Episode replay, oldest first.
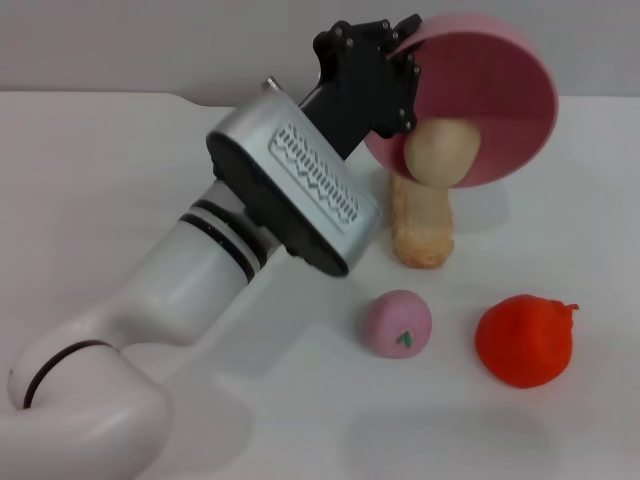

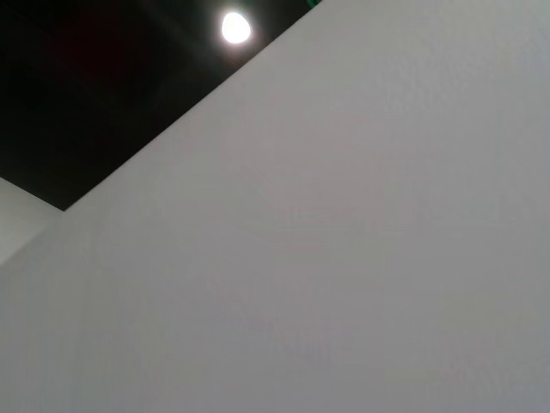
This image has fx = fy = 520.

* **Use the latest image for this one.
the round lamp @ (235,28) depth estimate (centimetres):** 318.2
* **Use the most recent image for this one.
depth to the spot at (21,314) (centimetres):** 126.0
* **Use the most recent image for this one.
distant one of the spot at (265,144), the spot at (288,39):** spot at (288,39)
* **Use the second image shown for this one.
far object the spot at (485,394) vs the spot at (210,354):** spot at (210,354)
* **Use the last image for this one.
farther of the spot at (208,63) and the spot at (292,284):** spot at (208,63)
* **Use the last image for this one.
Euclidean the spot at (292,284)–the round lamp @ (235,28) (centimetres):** 274.0
